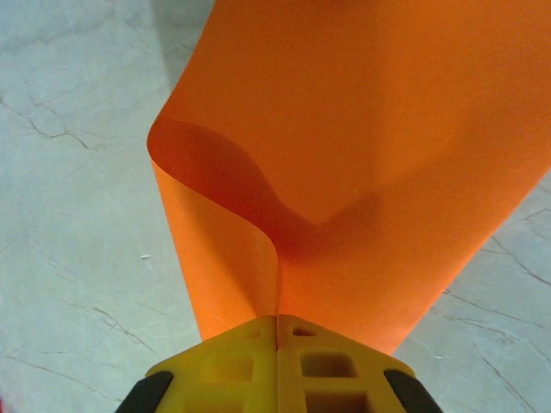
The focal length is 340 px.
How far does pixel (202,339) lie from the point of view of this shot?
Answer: 117 mm
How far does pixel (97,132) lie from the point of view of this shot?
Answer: 123 mm
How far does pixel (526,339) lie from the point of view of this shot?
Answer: 81 mm
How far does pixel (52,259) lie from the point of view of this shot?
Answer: 145 mm
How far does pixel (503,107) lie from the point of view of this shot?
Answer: 69 mm
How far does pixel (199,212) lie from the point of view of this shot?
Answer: 93 mm
